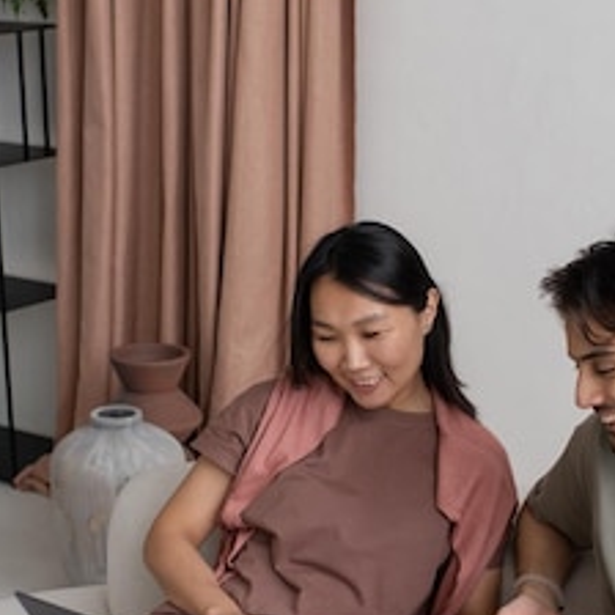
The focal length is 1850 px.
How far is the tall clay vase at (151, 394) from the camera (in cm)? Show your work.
Endpoints: (183, 346), (183, 444)
True span ≈ 19.0 cm
Apparent span = 444 − 346 = 98 px
Depth = focal length × true span ÷ apparent span = 1850 × 19.0 ÷ 98 = 358.7 cm
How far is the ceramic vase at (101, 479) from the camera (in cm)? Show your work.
Endpoints: (165, 431), (66, 576)
True span ≈ 31.9 cm
Apparent span = √((165 − 66)² + (576 − 431)²) = 176 px
Depth = focal length × true span ÷ apparent span = 1850 × 31.9 ÷ 176 = 335.3 cm
